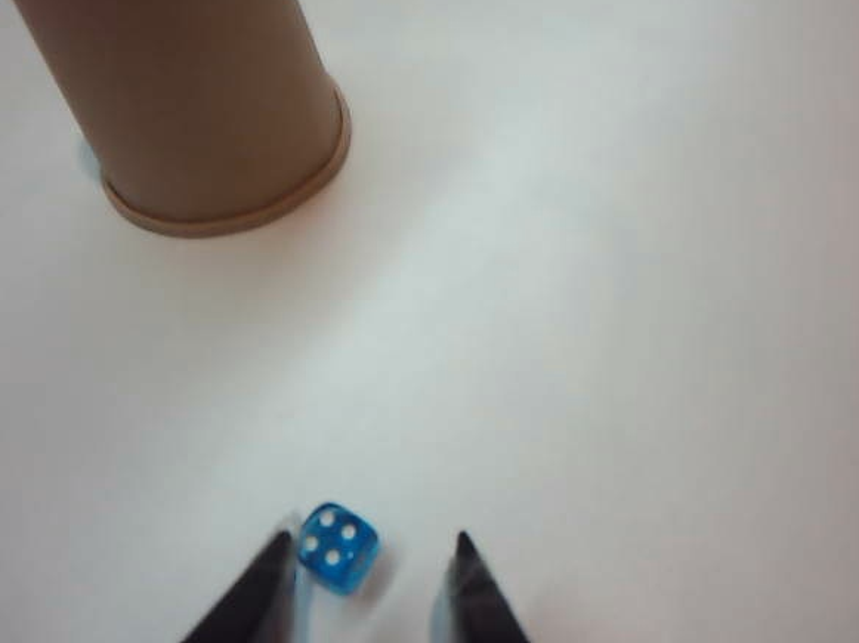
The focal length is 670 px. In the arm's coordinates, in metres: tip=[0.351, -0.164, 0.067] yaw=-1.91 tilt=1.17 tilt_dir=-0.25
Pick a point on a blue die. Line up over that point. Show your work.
Blue die: at (337, 540)
Spot straight below the gripper: (419, 615)
Gap right in the picture ≈ -0.013 m
Gap up in the picture ≈ 0.009 m
Picture right, in the arm's axes = (cos(yaw), sin(yaw)) = (cos(-1.91), sin(-1.91)) = (-0.333, -0.943)
Picture up, in the arm's axes = (-sin(yaw), cos(yaw)) = (0.943, -0.333)
Move = gap right × picture right + gap up × picture up = -0.013 × (-0.333, -0.943) + 0.009 × (0.943, -0.333) = (0.013, 0.009) m
New position = tip + move = (0.351, -0.164) + (0.013, 0.009) = (0.364, -0.155) m
Distance to move = √(0.013² + 0.009²) = 0.016 m
Already lined up (within 0.02 m)? 0.016 < 0.02, so yes
